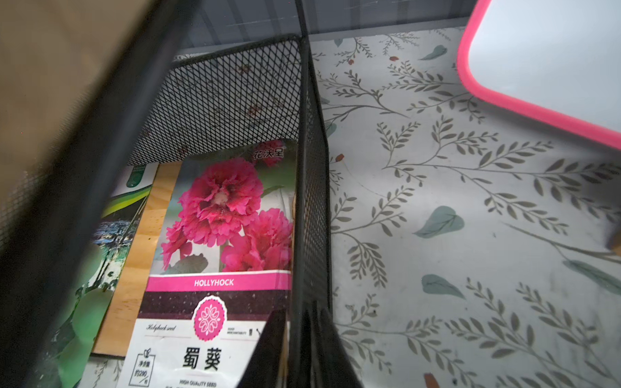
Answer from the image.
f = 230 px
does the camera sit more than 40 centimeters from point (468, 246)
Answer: No.
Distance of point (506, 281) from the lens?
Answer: Point (506, 281) sits about 14.3 centimeters away.
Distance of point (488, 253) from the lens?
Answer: Depth: 15.1 centimeters.
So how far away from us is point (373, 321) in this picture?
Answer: It's 14.7 centimeters away.
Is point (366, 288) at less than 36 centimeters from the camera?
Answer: Yes.
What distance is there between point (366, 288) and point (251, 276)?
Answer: They're about 7.9 centimeters apart.
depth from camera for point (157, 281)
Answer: Maybe 17.3 centimeters.
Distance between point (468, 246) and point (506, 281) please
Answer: Somewhere around 2.5 centimeters.
